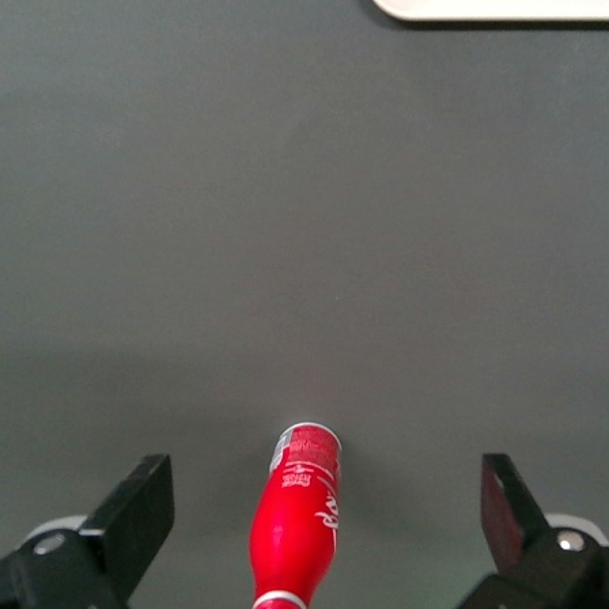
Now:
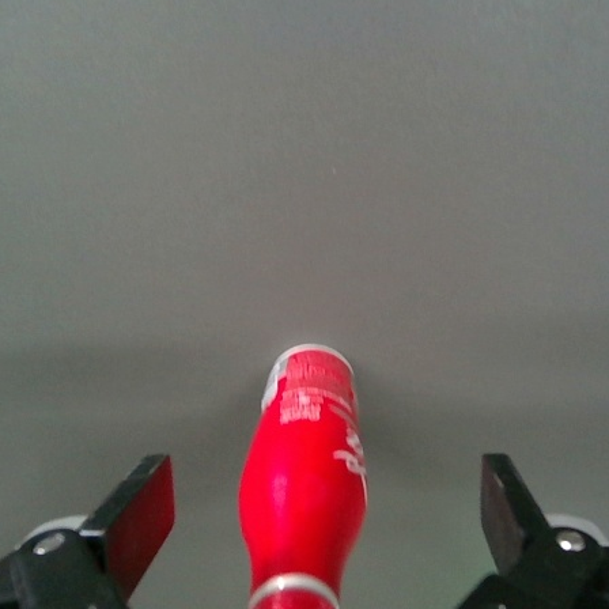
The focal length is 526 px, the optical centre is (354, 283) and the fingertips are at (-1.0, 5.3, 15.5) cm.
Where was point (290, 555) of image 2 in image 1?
[279, 579]
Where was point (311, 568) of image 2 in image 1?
[292, 589]
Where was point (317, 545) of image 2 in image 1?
[298, 574]
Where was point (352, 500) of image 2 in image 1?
[325, 546]
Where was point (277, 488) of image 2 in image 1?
[276, 534]
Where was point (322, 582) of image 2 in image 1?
[298, 597]
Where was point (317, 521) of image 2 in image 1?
[299, 558]
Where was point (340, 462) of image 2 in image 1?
[319, 518]
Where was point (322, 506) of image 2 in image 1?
[304, 549]
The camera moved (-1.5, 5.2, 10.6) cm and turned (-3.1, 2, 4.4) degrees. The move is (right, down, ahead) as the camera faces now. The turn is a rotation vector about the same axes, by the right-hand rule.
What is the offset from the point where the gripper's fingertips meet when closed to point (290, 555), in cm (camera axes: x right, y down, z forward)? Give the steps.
Same point in image 1: (279, 579)
Lens distortion: small
Corrected for the turn = (279, 579) rotated by (3.1, -2, -4.4) degrees = (284, 549)
Disparity in x = 284 - 290 = -6 px, too small to triangulate
Estimated depth: about 16.2 cm
Right of the camera = (x - centre x) * depth / focal length = (290 - 354) * 16.2 / 526 = -2.0 cm
Down from the camera = (y - centre y) * depth / focal length = (555 - 283) * 16.2 / 526 = 8.4 cm
From the fingertips = (right, down, depth) - fingertips = (-2.0, 8.4, 16.2) - (-1.0, 5.3, 15.5) = (-1.0, 3.1, 0.7) cm
If I closed now, would that point be between the fingertips? no
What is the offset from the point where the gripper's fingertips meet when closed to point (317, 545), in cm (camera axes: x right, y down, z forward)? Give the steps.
Same point in image 1: (298, 574)
Lens distortion: small
Corrected for the turn = (298, 574) rotated by (3.1, -2, -4.4) degrees = (302, 543)
Disparity in x = 302 - 317 = -15 px
Pixels from centre = 302 - 354 = -52 px
Depth = (focal length * move right - pixels from centre * move ahead) / disparity = (526 * (-1.5) - (-52) * 10.6) / (-15) = (-789 - (-551.2)) / (-15) = -237.8 / (-15) = 15.9 cm
Right of the camera = (x - centre x) * depth / focal length = (317 - 354) * 15.9 / 526 = -1.1 cm
Down from the camera = (y - centre y) * depth / focal length = (545 - 283) * 15.9 / 526 = 7.9 cm
From the fingertips = (right, down, depth) - fingertips = (-1.1, 7.9, 15.9) - (-1.0, 5.3, 15.5) = (-0.1, 2.6, 0.4) cm
If I closed now, would that point be between the fingertips? no
